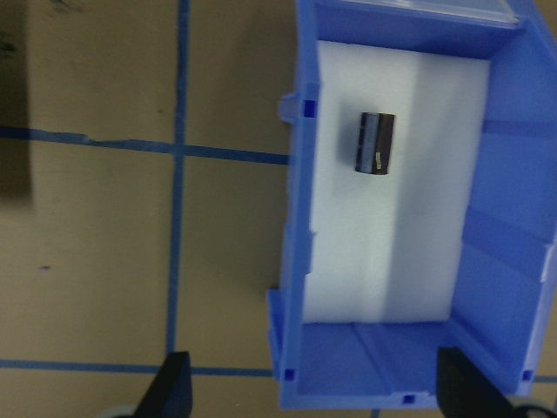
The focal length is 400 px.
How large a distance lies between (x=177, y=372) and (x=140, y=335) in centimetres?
32.7

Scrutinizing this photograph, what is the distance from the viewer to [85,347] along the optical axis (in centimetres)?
41.8

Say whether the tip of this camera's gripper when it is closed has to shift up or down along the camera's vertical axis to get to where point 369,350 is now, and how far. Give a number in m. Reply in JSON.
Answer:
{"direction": "down", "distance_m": 0.077}

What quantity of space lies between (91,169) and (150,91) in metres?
0.092

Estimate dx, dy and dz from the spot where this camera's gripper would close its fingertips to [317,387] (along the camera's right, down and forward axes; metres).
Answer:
(0.016, 0.087, 0.167)

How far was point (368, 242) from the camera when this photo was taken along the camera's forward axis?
0.415 metres

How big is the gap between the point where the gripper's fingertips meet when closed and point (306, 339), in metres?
0.243

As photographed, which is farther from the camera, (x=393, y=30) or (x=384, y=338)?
(x=384, y=338)

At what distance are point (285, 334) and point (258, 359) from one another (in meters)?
0.161

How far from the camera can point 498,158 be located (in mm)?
373

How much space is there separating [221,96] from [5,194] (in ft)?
0.726

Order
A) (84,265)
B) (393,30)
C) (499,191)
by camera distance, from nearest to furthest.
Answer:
(393,30) < (499,191) < (84,265)

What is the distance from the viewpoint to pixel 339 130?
1.265 ft

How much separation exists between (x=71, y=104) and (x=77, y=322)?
0.217m

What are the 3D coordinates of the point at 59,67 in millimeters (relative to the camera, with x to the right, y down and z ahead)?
(-197, -122, 352)

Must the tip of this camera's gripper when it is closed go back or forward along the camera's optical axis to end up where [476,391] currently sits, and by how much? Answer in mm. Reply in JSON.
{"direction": "back", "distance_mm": 44}

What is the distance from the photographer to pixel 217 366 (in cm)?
44.0

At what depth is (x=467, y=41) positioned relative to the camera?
0.359 metres

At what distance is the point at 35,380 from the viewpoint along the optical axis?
1.384 ft

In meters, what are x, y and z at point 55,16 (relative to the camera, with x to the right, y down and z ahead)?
(-0.195, -0.163, 0.342)

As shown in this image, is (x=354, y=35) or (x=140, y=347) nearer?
(x=354, y=35)

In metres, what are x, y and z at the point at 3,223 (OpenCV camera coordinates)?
(-0.265, 0.016, 0.379)

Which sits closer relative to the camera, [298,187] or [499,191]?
[298,187]

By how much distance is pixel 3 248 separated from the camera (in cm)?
38.5

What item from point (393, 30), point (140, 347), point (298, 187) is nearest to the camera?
point (298, 187)

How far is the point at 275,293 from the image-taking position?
0.416 meters

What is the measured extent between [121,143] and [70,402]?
28.8 cm
